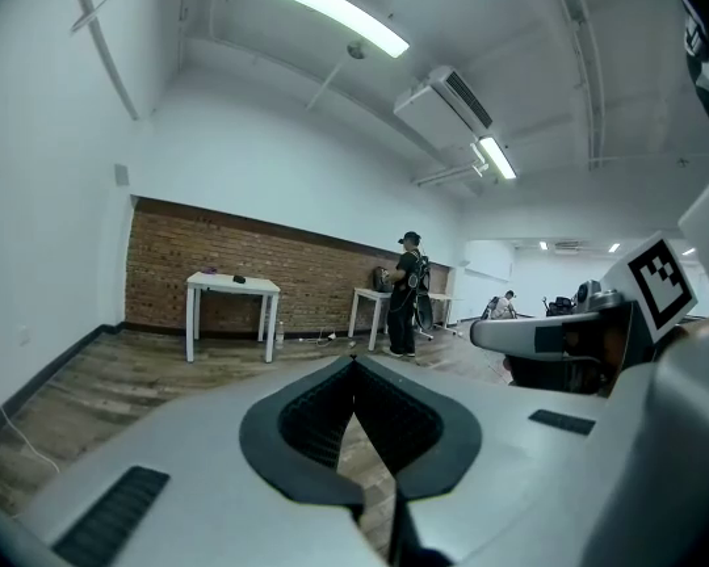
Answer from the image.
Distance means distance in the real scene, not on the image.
Question: how far is it point 521,230 to point 374,244
No need to be exact.
Answer: 3.0 m

Question: Where along the depth axis is point 473,298, counting from the camera? No need to be exact.
Answer: 5.1 m

Question: What's the difference between how far point 374,244 is and how far point 256,121 is from the camera? No need to be exact.
Answer: 1.2 m

Question: From where the camera stands, is point 521,230 or point 360,76 closer?
Answer: Point 360,76

Question: Estimate depth: point 204,267. No need to be exact.
Answer: 1.9 m

Question: I'd like to know the distance between point 204,267 and point 393,171. No need to be exact.
Answer: 3.1 m

Question: depth from camera for point 393,171
No need to be exact.
Answer: 3.0 m

